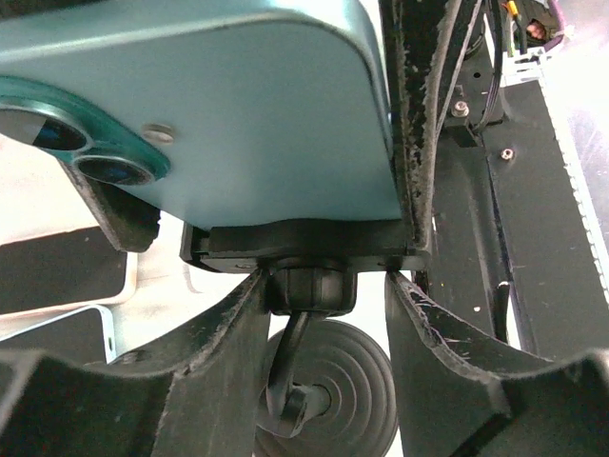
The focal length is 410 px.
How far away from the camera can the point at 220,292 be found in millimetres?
345

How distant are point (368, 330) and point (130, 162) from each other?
256 millimetres

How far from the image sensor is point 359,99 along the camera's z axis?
0.07 meters

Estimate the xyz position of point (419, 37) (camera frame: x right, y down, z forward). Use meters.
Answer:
(0.019, -0.032, 0.067)

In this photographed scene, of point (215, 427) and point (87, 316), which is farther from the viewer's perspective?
point (87, 316)

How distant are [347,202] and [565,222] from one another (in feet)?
0.86

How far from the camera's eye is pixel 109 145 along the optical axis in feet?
0.25

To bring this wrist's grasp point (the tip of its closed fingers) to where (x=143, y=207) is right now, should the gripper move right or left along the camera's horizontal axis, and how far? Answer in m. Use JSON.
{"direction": "left", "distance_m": 0.053}

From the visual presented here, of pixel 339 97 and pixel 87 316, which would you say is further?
pixel 87 316

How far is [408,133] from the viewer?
78mm

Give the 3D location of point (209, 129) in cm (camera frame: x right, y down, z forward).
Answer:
(-1.7, -1.8, 7.4)

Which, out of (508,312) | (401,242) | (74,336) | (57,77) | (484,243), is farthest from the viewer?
(74,336)

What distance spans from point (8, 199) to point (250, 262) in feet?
1.39

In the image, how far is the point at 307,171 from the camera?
91mm

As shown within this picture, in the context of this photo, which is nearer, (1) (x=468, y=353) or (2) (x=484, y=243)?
(1) (x=468, y=353)

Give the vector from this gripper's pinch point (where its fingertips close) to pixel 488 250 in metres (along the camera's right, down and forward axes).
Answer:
(0.132, -0.001, 0.152)

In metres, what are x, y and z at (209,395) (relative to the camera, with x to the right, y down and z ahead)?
(-0.016, 0.029, 0.072)

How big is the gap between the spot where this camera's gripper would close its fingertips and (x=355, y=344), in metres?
0.17

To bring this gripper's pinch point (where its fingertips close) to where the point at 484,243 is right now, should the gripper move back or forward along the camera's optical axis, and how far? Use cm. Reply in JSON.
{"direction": "forward", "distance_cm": 15.5}

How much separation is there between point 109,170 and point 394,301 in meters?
0.08

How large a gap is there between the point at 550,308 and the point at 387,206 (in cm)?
23.1

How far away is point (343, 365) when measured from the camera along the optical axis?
0.973ft

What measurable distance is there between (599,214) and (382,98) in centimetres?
30.6

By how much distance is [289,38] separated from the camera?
5.2 centimetres

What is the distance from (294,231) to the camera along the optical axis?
0.12 meters

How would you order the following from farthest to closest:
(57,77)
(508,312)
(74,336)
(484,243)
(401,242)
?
(74,336) → (484,243) → (508,312) → (401,242) → (57,77)

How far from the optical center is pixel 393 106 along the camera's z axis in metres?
0.08
